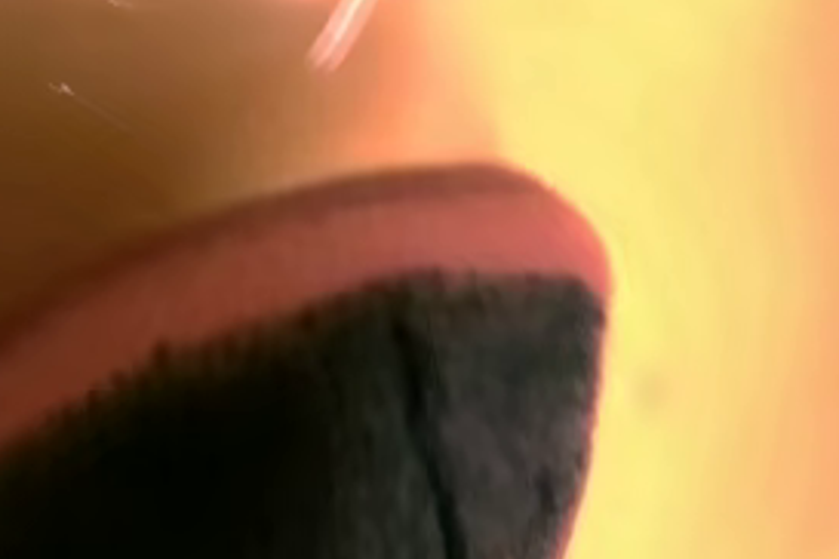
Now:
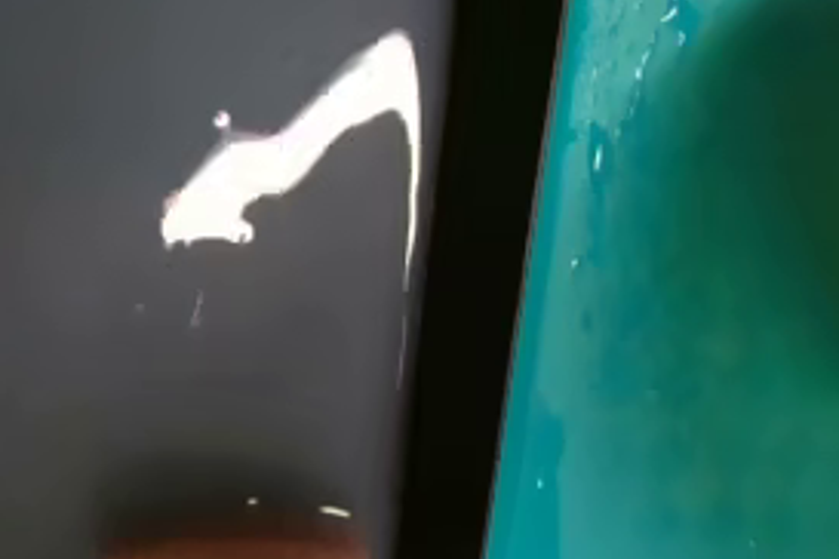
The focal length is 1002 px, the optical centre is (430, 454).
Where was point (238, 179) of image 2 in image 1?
out of view
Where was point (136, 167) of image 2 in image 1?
out of view
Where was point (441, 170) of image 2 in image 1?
out of view
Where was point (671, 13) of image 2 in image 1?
out of view
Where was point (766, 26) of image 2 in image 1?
out of view
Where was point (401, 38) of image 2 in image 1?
out of view
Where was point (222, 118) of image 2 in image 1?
out of view
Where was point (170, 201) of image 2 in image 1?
out of view
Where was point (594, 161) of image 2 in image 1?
out of view
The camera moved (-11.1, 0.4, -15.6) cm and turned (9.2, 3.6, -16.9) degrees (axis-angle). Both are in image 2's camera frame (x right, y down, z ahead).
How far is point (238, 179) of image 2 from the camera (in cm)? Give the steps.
In image 1: out of view, so can't triangulate
Depth: about 19.1 cm
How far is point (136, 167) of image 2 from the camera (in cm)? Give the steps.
In image 1: out of view, so can't triangulate
Depth: about 18.6 cm
